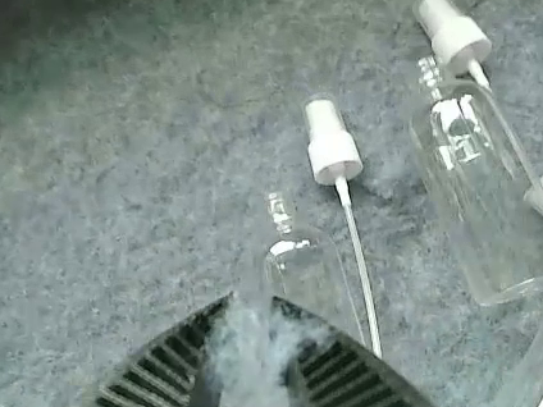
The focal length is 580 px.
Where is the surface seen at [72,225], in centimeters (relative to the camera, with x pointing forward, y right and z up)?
(29.9, -10.3, -1.2)

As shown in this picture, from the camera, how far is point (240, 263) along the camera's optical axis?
0.275 meters

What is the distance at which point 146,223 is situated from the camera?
291 millimetres

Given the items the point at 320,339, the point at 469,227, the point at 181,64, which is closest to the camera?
the point at 320,339

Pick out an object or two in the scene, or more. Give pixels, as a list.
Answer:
- small clear bottle (300, 271)

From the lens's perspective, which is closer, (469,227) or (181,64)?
(469,227)

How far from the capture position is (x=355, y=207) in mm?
273

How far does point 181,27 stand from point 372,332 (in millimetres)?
196

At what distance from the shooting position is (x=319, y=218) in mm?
274

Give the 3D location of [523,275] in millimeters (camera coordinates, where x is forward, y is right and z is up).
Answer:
(249, 108, -31)

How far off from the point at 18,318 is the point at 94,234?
5.5cm

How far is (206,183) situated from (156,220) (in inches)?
1.23

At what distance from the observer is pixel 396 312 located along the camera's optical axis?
25.4cm

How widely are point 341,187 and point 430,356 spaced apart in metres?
0.083

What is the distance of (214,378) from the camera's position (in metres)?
0.114

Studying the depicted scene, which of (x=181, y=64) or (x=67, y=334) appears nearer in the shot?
(x=67, y=334)

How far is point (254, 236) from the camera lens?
0.278m

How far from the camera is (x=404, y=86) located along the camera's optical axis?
287 millimetres
